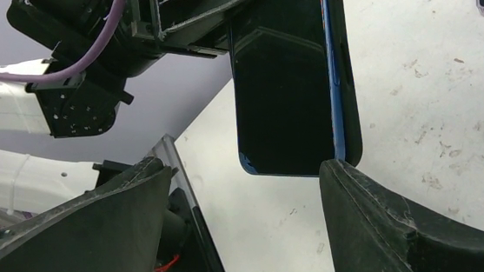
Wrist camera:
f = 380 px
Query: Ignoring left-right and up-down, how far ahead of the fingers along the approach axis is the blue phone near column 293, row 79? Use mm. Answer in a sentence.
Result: The approach-axis offset between the TCP and the blue phone near column 293, row 79 is 55mm.
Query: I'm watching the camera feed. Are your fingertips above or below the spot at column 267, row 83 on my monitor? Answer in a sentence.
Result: In the image, the fingertips are below the spot at column 267, row 83.
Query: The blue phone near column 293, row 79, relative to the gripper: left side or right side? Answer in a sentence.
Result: Horizontally, the blue phone near column 293, row 79 is offset from the gripper to the right.
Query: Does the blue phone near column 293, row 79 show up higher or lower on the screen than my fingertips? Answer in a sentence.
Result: In the shot, the blue phone near column 293, row 79 appears higher than the fingertips.
